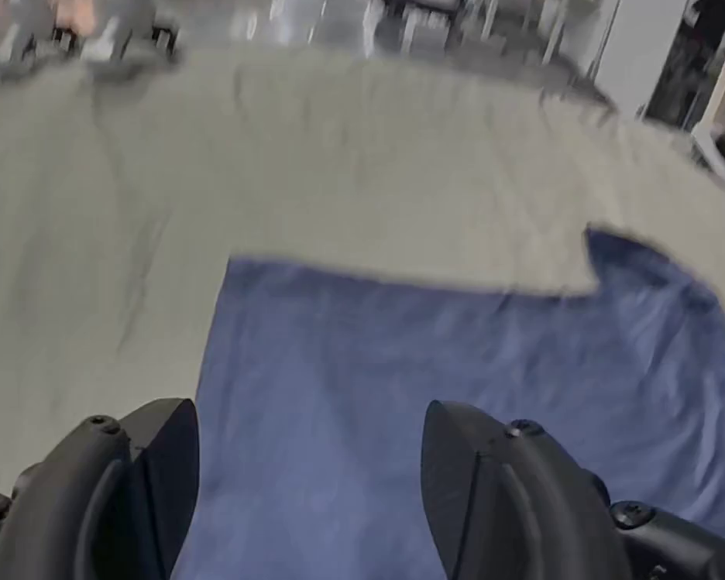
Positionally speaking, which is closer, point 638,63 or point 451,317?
point 451,317

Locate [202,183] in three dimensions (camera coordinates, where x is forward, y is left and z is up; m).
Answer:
(0.461, 0.179, 0.117)

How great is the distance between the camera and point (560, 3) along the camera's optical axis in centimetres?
337.3

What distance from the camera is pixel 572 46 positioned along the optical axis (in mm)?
3386

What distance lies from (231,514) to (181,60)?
79.9 cm

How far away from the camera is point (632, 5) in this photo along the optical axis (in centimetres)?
236.4

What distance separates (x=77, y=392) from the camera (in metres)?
0.267

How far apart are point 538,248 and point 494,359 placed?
0.192 meters

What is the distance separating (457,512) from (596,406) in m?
0.329

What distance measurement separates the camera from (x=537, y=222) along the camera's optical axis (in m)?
0.542

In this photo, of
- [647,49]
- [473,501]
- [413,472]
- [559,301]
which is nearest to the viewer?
[473,501]

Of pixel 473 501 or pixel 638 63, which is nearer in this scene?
pixel 473 501

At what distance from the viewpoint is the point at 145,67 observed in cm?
67.2

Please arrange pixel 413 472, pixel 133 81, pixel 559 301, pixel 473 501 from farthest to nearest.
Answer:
pixel 133 81 > pixel 559 301 > pixel 413 472 > pixel 473 501

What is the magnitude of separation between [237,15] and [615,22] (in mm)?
3056

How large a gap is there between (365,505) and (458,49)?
11.577 ft

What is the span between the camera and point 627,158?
2.590ft

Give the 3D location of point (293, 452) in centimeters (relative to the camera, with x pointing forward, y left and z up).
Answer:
(28.3, 4.4, -11.0)

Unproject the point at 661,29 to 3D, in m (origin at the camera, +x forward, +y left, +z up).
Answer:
(2.057, -1.977, 1.526)

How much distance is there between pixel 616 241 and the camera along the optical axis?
524 mm

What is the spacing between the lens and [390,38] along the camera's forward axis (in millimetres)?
3022

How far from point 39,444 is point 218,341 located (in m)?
0.156

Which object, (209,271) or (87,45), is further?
(87,45)
